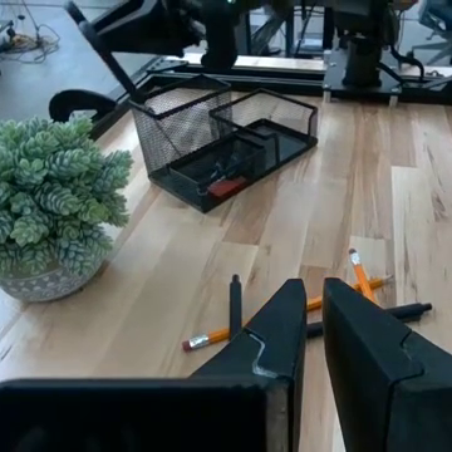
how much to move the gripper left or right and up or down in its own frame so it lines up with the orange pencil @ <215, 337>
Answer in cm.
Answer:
Left: 6.4 centimetres, down: 13.1 centimetres.
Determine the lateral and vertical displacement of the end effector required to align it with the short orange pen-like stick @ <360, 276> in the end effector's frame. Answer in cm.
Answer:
Right: 5.7 centimetres, down: 10.7 centimetres.
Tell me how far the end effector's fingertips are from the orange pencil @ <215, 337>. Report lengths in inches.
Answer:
~8.9 inches.
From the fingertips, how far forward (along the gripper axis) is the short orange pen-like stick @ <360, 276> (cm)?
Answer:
~22.8 centimetres.
